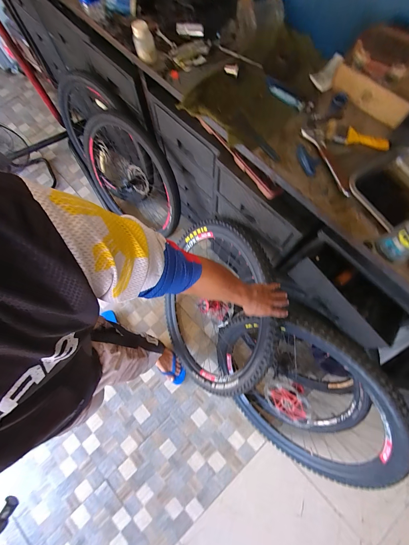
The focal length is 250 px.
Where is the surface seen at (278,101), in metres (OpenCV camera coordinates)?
(0.208, -0.482, 0.709)

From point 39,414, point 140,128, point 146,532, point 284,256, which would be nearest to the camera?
point 39,414

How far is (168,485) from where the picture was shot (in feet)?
3.906

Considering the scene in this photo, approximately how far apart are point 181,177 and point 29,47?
1521 mm

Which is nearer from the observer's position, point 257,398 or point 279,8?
point 279,8

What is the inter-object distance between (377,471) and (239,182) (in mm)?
1039

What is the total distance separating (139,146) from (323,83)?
727mm

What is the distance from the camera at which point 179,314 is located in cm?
141.6

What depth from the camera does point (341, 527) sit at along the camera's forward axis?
112.4 cm

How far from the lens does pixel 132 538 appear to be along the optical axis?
3.728 ft

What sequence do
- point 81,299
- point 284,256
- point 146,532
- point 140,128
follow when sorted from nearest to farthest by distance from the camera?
point 81,299 < point 284,256 < point 140,128 < point 146,532

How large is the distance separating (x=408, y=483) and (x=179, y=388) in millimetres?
1100

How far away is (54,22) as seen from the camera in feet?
3.452

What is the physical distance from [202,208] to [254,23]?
0.685m

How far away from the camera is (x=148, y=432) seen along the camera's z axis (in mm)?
1254

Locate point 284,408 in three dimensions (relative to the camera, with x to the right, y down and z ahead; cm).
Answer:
(31.1, 52.7, 98.0)

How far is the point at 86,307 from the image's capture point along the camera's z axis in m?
0.244

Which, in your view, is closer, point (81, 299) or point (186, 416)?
point (81, 299)

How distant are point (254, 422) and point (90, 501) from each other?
33.45 inches

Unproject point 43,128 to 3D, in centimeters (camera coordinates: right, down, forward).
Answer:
(-116.3, -103.9, 181.9)

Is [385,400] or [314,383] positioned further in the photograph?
[314,383]

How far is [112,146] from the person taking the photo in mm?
1263

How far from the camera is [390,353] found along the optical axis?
1146 mm
